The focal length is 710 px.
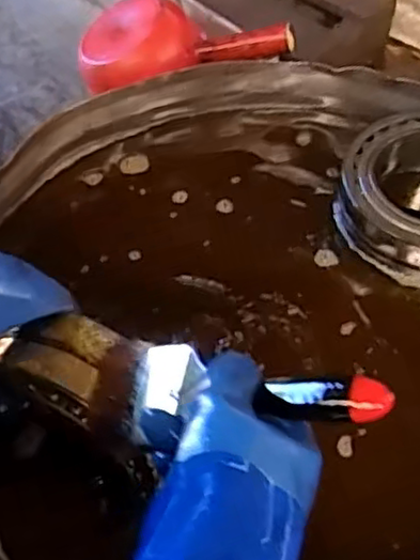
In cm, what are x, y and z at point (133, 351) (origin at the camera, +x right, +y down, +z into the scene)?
(-4.9, 4.5, 45.1)

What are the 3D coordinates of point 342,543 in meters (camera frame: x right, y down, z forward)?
(0.089, 0.177, 0.471)

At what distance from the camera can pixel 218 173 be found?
645 mm

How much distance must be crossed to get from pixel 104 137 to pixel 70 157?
0.04 meters

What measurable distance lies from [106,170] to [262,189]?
14.1cm

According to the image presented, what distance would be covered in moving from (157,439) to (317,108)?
1.352 feet

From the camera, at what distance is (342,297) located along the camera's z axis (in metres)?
0.58

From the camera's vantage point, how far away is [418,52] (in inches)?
44.57

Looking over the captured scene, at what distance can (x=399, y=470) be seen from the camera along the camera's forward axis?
510 millimetres

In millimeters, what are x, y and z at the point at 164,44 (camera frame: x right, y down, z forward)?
(-53, -271, 834)

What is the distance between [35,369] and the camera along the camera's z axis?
0.44 meters

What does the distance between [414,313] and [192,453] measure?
30.3 centimetres

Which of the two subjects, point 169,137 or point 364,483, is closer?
point 364,483

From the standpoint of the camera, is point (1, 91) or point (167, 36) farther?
point (1, 91)

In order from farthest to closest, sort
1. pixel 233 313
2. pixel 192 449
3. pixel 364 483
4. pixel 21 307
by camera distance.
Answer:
pixel 233 313
pixel 364 483
pixel 21 307
pixel 192 449

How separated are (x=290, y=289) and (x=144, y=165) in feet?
0.59

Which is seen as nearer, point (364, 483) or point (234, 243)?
point (364, 483)

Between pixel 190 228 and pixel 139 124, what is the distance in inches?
4.91

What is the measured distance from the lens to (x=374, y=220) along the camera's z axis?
58.8cm

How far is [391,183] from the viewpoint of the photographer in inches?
25.79

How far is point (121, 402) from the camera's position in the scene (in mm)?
435

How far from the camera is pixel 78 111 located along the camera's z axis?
0.62m

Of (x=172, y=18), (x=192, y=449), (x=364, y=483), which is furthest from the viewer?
(x=172, y=18)
